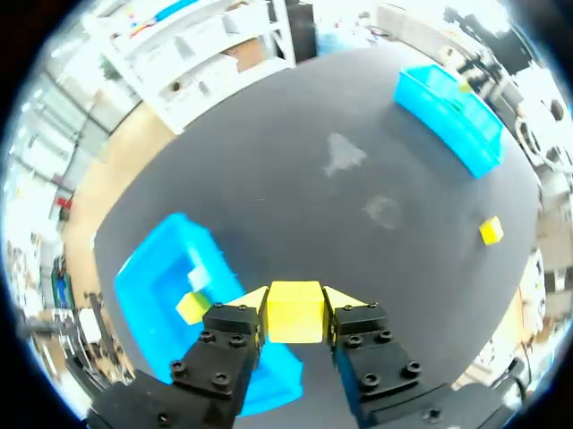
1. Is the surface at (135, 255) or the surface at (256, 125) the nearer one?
surface at (135, 255)
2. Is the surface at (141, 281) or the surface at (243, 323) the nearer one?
surface at (243, 323)
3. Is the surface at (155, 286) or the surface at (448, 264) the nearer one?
surface at (448, 264)
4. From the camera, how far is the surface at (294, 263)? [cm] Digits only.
21.8
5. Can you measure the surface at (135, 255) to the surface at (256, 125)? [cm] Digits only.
26.5
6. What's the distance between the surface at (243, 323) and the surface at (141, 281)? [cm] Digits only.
26.0
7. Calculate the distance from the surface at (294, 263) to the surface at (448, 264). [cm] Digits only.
21.7
